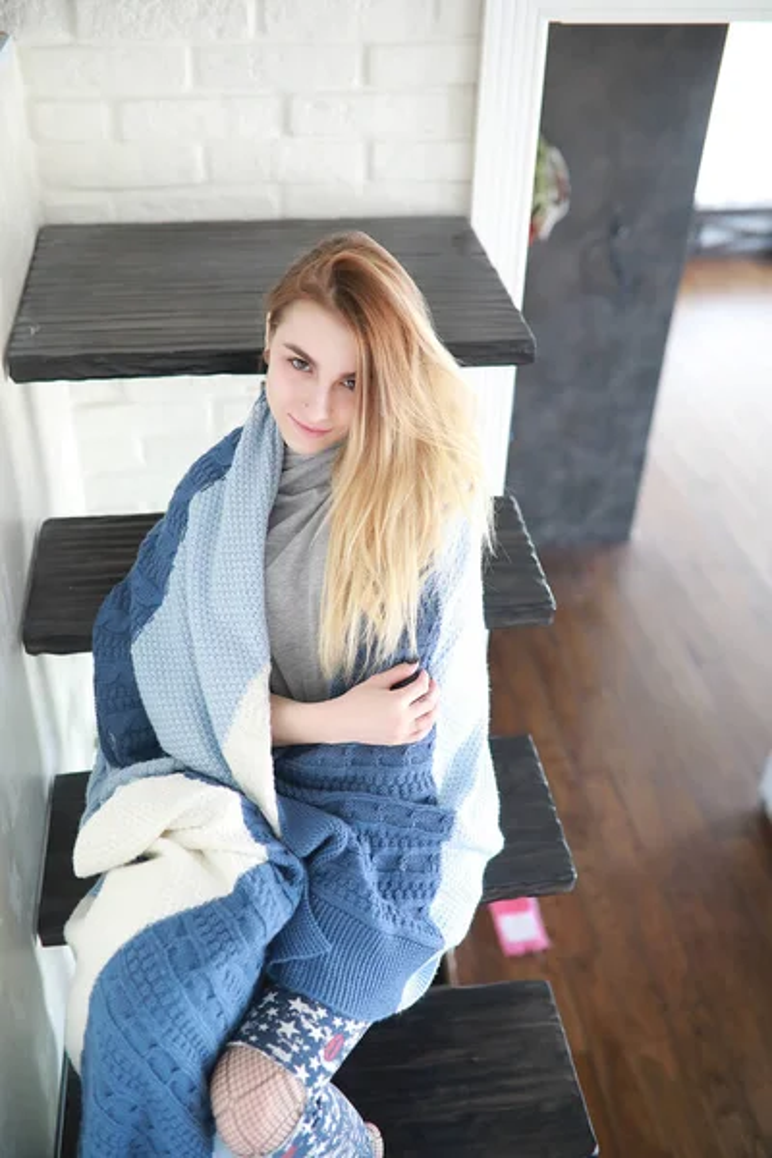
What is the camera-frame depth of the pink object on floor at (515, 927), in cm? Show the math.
Edges: (511, 900), (527, 955)
Actual span parallel to the image plane ≈ 11.0 cm
Apparent span = √((527 − 511)² + (955 − 900)²) = 57 px
Focal length ≈ 1160 px
Depth = focal length × actual span ÷ apparent span = 1160 × 11.0 ÷ 57 = 223.9 cm
